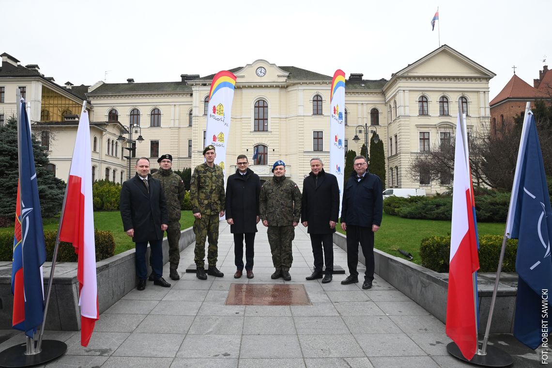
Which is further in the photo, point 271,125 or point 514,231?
point 271,125

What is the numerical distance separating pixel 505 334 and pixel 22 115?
5775mm

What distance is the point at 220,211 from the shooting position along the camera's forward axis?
681cm

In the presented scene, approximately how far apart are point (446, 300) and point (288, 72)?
42.8m

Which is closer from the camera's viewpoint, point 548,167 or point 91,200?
point 91,200

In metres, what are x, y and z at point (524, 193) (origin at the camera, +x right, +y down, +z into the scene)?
(2.38, 0.09, 3.41)

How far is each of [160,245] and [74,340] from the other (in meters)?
2.32

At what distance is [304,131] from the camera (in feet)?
140

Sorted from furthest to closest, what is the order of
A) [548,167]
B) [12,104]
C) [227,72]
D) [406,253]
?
[12,104], [548,167], [227,72], [406,253]

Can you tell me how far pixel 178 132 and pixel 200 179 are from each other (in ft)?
151

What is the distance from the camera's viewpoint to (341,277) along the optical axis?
23.1 ft

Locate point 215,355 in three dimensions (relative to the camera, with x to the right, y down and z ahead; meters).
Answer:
(-0.61, 1.71, 3.55)

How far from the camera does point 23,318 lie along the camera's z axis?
3.51 metres

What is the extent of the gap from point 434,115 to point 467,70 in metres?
6.62

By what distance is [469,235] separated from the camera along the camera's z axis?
139 inches

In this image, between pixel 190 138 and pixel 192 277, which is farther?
pixel 190 138

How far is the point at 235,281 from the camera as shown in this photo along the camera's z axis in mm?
6574

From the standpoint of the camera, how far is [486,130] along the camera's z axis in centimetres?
3053

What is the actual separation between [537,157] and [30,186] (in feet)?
16.1

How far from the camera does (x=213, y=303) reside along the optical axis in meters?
5.26

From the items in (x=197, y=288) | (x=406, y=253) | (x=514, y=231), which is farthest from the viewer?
(x=406, y=253)

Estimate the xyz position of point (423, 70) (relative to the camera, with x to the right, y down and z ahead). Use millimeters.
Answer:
(17880, -13754, 43000)

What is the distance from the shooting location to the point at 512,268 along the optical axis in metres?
5.21
